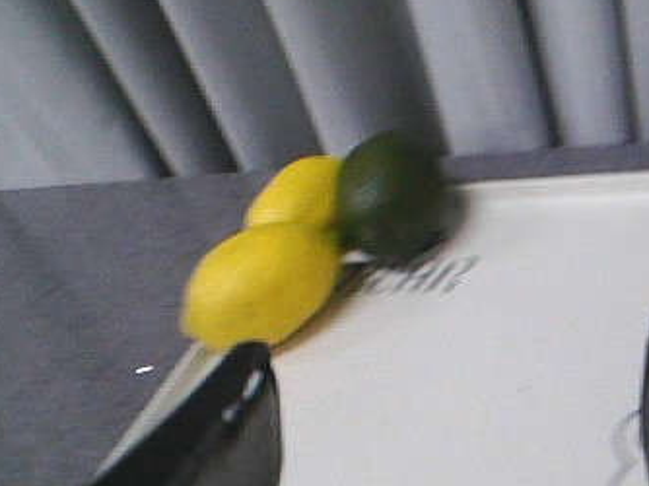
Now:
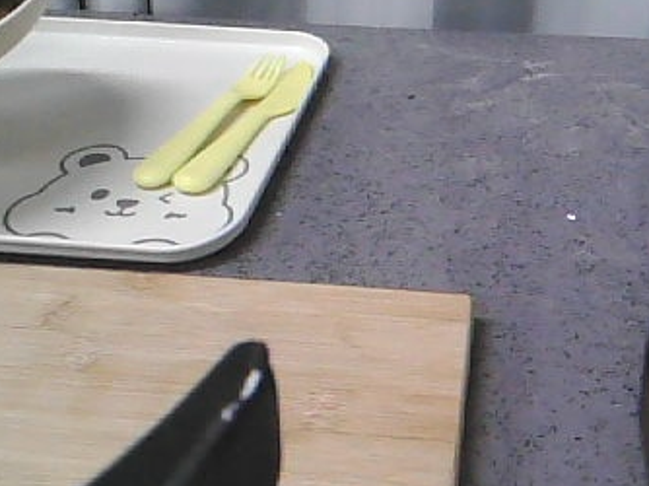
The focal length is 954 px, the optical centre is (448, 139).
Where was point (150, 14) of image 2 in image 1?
[639, 142]
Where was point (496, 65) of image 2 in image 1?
out of view
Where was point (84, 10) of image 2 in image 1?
[560, 150]
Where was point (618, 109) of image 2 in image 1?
out of view
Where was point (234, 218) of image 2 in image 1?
out of view
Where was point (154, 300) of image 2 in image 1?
out of view
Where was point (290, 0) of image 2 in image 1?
out of view
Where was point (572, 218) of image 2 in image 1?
out of view
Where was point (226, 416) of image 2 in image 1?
on the gripper
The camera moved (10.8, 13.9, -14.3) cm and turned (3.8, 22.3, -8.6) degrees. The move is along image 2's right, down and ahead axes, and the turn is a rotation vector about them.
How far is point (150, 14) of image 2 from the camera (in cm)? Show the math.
In image 1: (639, 142)
Lens distortion: small
Without the rotation = (639, 142) rotated by (-3.8, -22.3, 8.6) degrees = (257, 206)
Shift in y = 206 − 14 = 192 px
Pixels from centre = 206 − 139 = 67 px
Depth = (focal length × move down − pixels from centre × move ahead) / shift = (954 × 13.9 − 67 × (-14.3)) / 192 = (13260.6 − (-958.1)) / 192 = 14218.7 / 192 = 74.1 cm
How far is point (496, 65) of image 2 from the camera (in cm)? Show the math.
In image 1: out of view, so can't triangulate
Estimated depth ≈ 67.5 cm
